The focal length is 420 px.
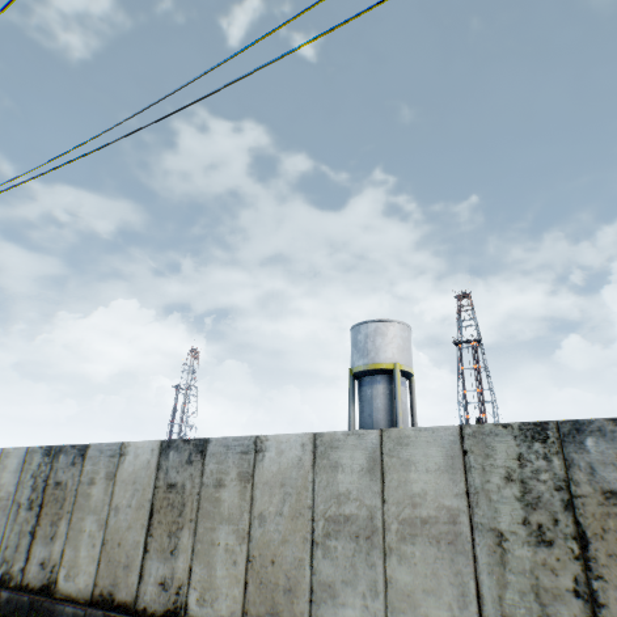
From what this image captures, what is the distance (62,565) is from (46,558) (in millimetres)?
605

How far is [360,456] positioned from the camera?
649 cm

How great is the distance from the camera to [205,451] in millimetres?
8221

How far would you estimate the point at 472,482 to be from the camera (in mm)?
5509

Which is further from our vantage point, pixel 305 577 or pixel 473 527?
pixel 305 577

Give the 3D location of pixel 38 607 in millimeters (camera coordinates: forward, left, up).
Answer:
(9153, 5437, -6121)

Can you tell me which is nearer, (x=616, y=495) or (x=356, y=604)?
(x=616, y=495)

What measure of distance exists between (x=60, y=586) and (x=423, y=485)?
26.3 ft

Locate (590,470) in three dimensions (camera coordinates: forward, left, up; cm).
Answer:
(484, -342, -198)

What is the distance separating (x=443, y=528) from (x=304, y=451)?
8.10 feet

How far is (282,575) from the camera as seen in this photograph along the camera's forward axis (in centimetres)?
654

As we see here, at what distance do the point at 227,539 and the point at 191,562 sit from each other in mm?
845

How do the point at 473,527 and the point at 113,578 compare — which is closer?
the point at 473,527

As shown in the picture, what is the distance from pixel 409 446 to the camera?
20.1ft

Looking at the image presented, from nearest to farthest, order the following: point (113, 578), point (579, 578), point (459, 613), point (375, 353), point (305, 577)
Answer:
point (579, 578)
point (459, 613)
point (305, 577)
point (113, 578)
point (375, 353)

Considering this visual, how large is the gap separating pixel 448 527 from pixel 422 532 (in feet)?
1.23

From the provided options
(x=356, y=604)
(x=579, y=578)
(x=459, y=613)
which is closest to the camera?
(x=579, y=578)

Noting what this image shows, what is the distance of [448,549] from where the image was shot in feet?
17.7

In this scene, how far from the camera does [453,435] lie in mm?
5831

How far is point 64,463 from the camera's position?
34.2ft

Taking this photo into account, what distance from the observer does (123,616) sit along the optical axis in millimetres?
7890

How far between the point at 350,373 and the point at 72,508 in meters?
19.3

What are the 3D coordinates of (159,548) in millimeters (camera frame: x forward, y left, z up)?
(8027, 2685, -4424)
